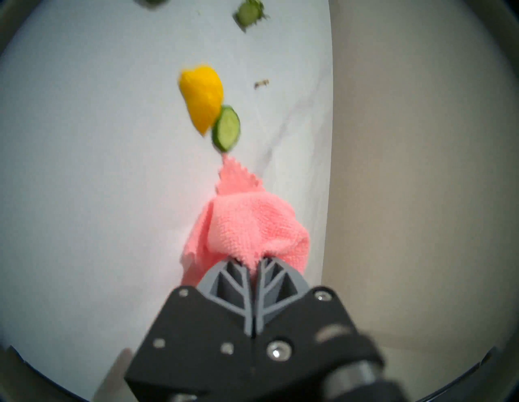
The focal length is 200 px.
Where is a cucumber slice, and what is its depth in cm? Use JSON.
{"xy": [226, 128], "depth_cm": 13.2}
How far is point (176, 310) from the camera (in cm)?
6.2
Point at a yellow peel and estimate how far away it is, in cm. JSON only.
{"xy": [203, 97], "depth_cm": 10.6}
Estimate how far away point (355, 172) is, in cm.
79.9
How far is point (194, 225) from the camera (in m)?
0.12
